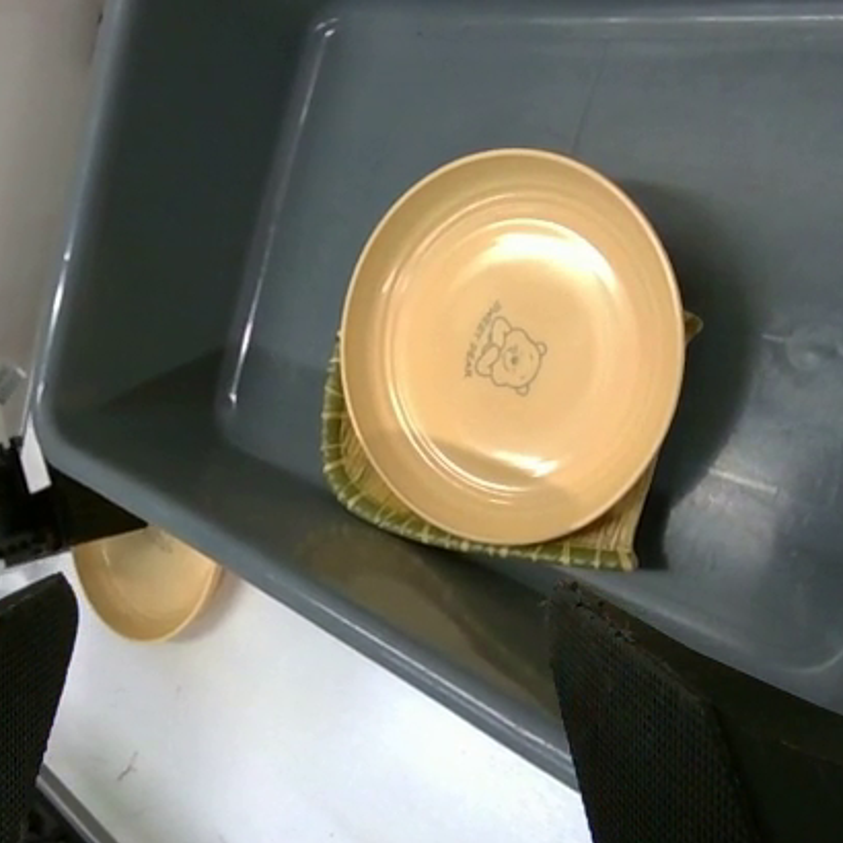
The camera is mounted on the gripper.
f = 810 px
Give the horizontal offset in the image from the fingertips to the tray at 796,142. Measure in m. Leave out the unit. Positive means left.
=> -0.218
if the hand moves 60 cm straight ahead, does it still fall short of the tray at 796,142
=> Nope
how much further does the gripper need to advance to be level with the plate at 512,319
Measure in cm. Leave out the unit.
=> 25.3
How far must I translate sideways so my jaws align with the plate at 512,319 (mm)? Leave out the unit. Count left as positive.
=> -92
